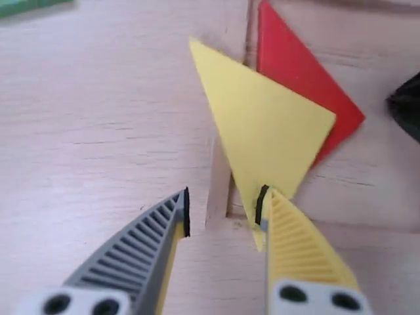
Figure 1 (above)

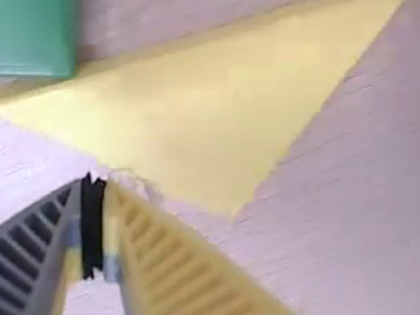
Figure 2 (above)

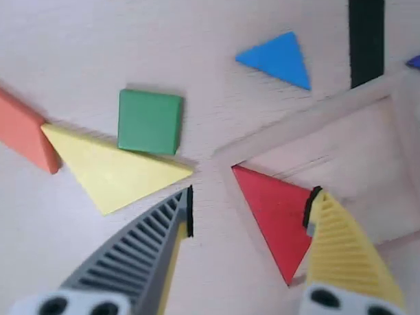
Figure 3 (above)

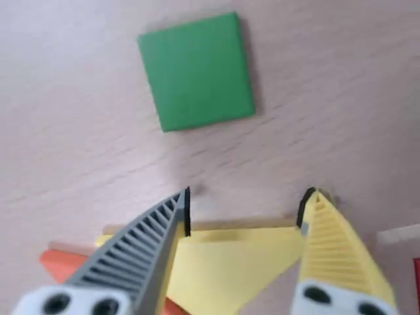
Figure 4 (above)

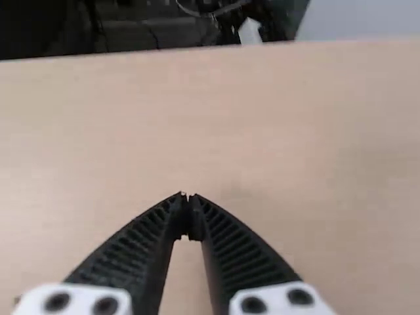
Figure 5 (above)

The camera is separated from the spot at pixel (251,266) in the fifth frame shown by 9 centimeters.
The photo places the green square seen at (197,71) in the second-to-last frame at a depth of 11 centimeters.
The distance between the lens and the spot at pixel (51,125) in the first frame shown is 14 centimeters.
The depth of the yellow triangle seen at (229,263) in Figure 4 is 13 centimeters.
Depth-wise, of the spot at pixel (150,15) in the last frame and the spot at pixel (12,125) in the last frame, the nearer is the spot at pixel (12,125) in the last frame.
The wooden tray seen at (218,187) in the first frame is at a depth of 15 centimeters.
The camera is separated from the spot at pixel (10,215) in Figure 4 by 13 centimeters.
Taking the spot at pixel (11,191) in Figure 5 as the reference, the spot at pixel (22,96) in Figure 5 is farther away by 3 centimeters.
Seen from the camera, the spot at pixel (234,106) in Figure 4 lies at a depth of 11 centimeters.
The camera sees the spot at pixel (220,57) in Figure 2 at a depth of 14 centimeters.
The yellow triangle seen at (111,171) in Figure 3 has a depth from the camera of 20 centimeters.
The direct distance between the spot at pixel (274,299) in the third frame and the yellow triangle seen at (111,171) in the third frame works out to 15 centimeters.
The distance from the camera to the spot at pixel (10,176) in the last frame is 18 centimeters.
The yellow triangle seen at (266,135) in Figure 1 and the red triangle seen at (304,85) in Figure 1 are 3 centimeters apart.
